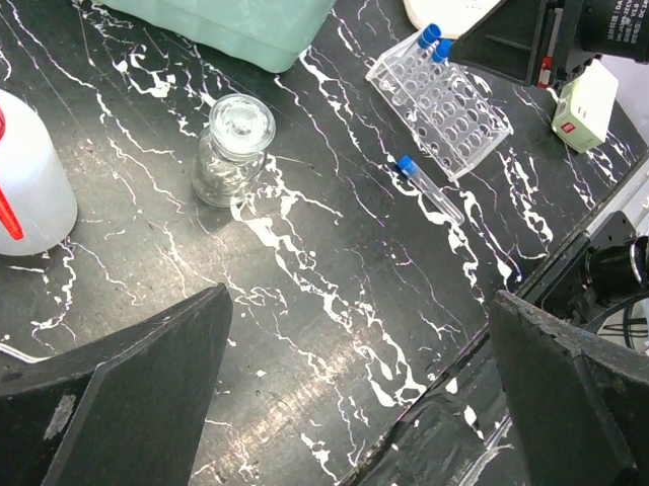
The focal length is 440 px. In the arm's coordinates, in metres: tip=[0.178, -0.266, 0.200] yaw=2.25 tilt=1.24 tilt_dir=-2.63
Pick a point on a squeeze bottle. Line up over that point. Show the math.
Squeeze bottle: pixel (8, 174)
Going straight down, the gripper lands at: (244, 348)
Offset right in the image ≈ -0.127 m
Offset up in the image ≈ 0.059 m
Image right, in the arm's axes = (cos(yaw), sin(yaw)) = (cos(2.25), sin(2.25)) = (-0.628, 0.778)
Image up, in the arm's axes = (-sin(yaw), cos(yaw)) = (-0.778, -0.628)
Move = offset right · image right + offset up · image up = -0.127 · (-0.628, 0.778) + 0.059 · (-0.778, -0.628) = (0.034, -0.136) m
Goal = tip + move = (0.178, -0.266) + (0.034, -0.136) = (0.212, -0.402) m
Distance to move = √(0.034² + (-0.136)²) = 0.140 m
Already lined up (within 0.02 m)? 0.140 ≥ 0.02, so no
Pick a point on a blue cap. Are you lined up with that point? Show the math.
Blue cap: pixel (432, 32)
Going straight down, the gripper lands at: (244, 348)
Offset right in the image ≈ 0.109 m
Offset up in the image ≈ 0.243 m
Image right, in the arm's axes = (cos(yaw), sin(yaw)) = (cos(2.25), sin(2.25)) = (-0.628, 0.778)
Image up, in the arm's axes = (-sin(yaw), cos(yaw)) = (-0.778, -0.628)
Move = offset right · image right + offset up · image up = 0.109 · (-0.628, 0.778) + 0.243 · (-0.778, -0.628) = (-0.258, -0.068) m
Goal = tip + move = (0.178, -0.266) + (-0.258, -0.068) = (-0.080, -0.334) m
Distance to move = √((-0.258)² + (-0.068)²) = 0.267 m
Lined up (within 0.02 m)? 0.267 ≥ 0.02, so no
